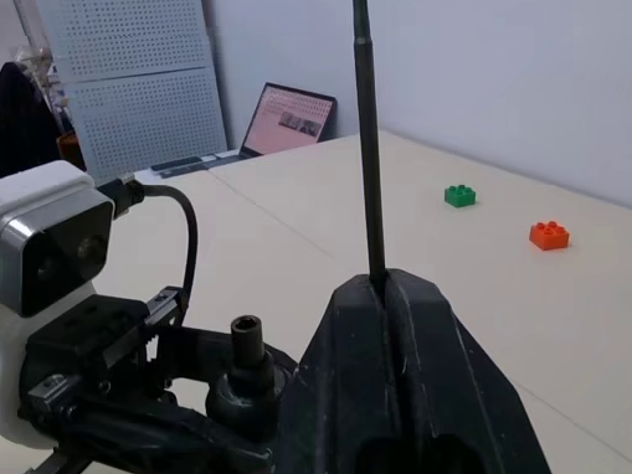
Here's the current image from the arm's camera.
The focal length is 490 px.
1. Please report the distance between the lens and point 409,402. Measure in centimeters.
6.5 cm
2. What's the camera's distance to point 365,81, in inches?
3.5 in
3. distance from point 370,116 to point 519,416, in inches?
2.2 in
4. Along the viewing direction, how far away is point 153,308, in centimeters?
21.6 cm
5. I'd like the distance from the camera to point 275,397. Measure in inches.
6.7 in
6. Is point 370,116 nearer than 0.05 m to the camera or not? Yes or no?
no
